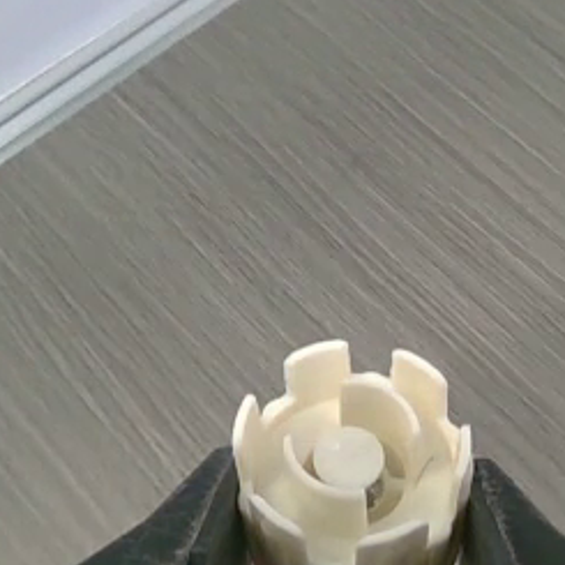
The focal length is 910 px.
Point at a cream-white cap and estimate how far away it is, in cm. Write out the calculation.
Position in the image: (358, 462)
Opposite edges: (240, 481), (469, 481)
Size in the image = 469 - 240 = 229 px
Real size ≈ 3.2 cm
Depth = focal length · real size / size in the image = 910 · 3.2 / 229 = 12.7 cm
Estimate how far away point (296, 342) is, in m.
0.386
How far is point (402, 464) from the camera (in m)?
0.128
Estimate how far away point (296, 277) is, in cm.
39.8
